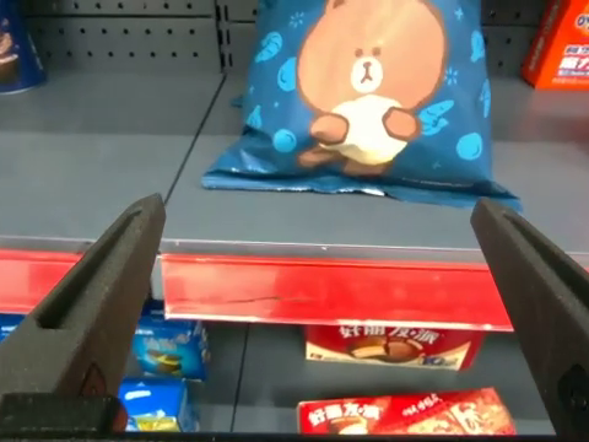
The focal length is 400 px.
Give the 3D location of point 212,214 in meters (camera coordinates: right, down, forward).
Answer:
(-0.052, -0.004, 0.257)

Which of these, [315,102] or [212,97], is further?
[212,97]

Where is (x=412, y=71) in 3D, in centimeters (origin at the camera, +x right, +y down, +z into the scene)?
(6.7, -8.5, 22.7)

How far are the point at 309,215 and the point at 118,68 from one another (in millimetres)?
337

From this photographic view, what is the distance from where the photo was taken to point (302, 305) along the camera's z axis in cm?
23.7

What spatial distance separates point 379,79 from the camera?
8.99 inches

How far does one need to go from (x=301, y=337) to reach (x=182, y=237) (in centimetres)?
45.3

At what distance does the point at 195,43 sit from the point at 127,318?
413 mm

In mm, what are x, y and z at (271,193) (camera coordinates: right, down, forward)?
(-16, -19, 275)

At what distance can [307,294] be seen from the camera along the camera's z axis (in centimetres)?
23.5

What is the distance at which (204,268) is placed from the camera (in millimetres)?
235

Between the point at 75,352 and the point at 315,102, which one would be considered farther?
the point at 315,102

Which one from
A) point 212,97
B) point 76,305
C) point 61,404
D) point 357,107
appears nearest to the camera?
point 61,404

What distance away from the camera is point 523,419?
22.20 inches

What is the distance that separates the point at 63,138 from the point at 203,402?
0.42 metres

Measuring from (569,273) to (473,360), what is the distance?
1.917 feet

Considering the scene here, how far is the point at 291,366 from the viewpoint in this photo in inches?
24.24

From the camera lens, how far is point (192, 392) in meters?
0.59

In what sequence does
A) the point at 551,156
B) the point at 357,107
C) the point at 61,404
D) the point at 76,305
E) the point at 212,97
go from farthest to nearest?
the point at 212,97, the point at 551,156, the point at 357,107, the point at 76,305, the point at 61,404

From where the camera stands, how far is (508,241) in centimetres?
10.3

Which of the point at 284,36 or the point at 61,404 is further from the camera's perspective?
the point at 284,36

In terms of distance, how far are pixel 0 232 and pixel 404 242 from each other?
0.792ft

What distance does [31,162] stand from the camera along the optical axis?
0.30 meters
